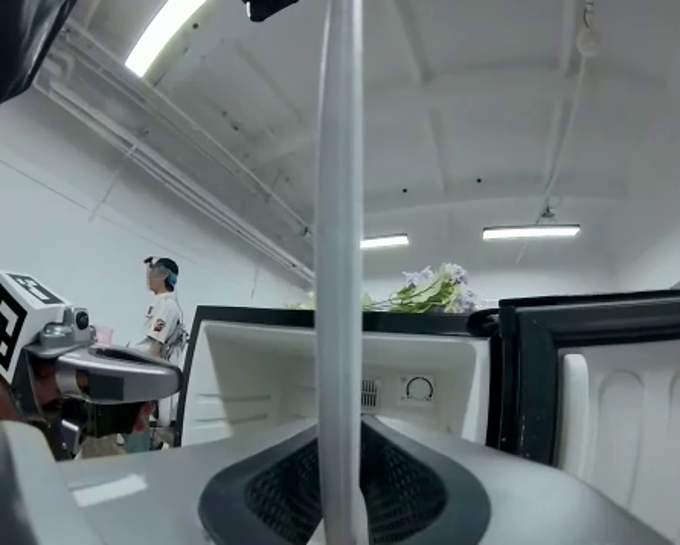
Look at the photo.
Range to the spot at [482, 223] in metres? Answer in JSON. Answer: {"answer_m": 3.82}
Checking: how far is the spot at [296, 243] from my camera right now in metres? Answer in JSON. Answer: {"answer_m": 4.75}
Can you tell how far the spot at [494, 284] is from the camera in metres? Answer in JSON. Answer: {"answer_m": 3.95}
